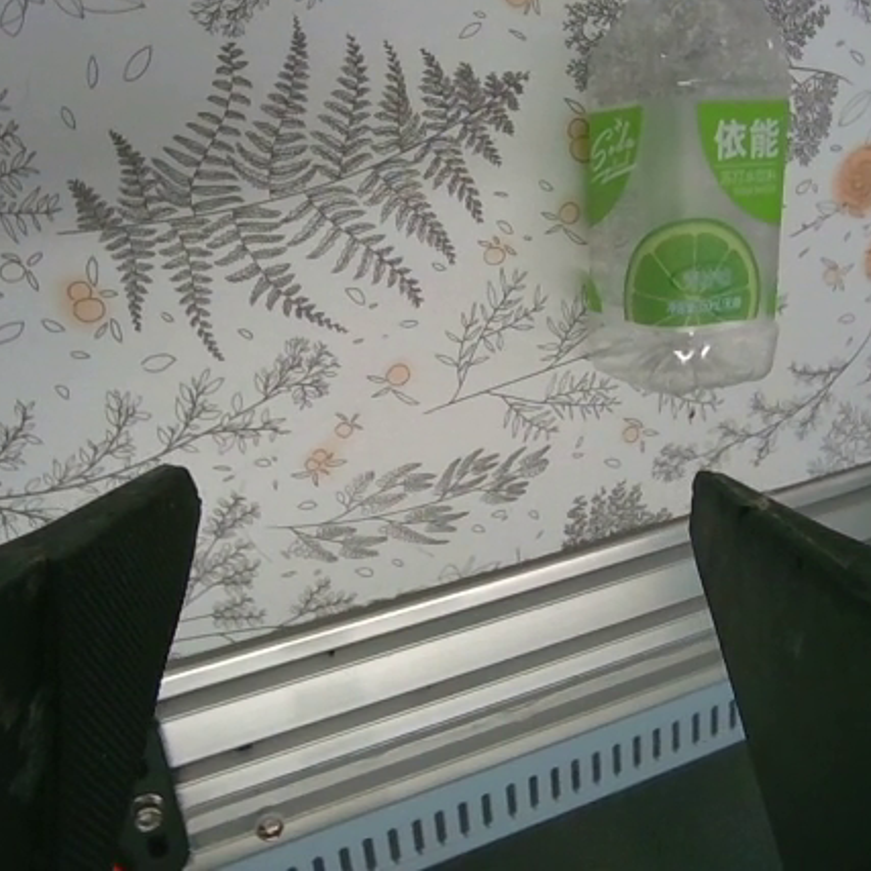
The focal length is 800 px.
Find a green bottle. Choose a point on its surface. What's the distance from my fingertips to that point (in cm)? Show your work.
Where the fingertips would meet: at (439, 484), depth ~ 14.9 cm
Green bottle: at (686, 198), depth ~ 25.4 cm
Forward = object depth - fingertip depth = 25.4 - 14.9 = 10.5 cm
Right of the fingertips ~ 8.0 cm
Down from the fingertips ~ -7.7 cm
Straight-line distance = sqrt(forward**2 + right**2 + down**2) = sqrt(10.5**2 + 8.0**2 + (-7.7)**2) = 15.3 cm
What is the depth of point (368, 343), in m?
0.286
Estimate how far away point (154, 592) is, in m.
0.128
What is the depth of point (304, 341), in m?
0.278
